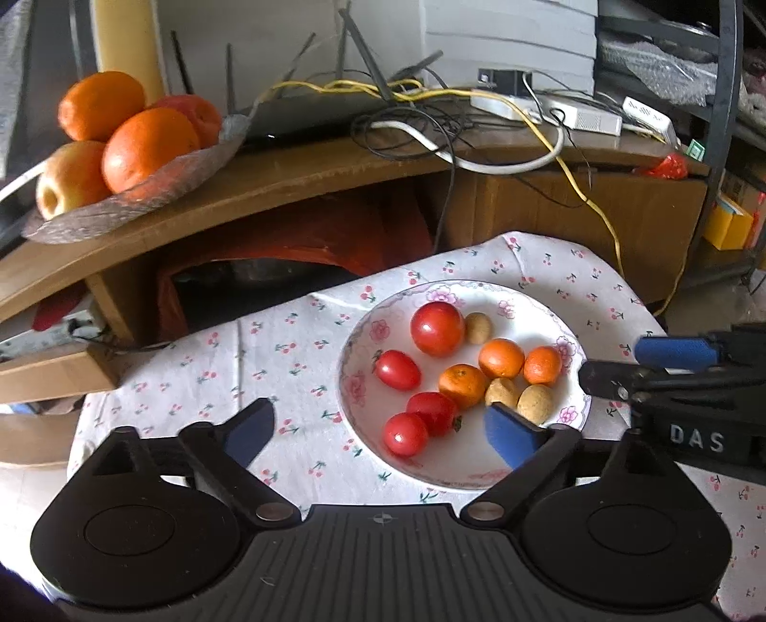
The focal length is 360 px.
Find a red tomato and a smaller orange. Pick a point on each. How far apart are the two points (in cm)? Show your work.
Red tomato: pixel (437, 325), depth ≈ 26.4 cm
Smaller orange: pixel (461, 383), depth ≈ 23.7 cm
Offset in the image plane ≈ 4.2 cm
Depth offset = 26.4 - 23.7 = 2.7 cm
Total distance = √(offset in the image plane² + depth offset²) = √(4.2² + 2.7²) = 5.0 cm
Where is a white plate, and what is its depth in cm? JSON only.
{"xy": [458, 460], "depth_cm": 21.8}
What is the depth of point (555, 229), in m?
0.369
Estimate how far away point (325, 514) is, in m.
0.060
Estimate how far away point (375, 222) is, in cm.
43.0
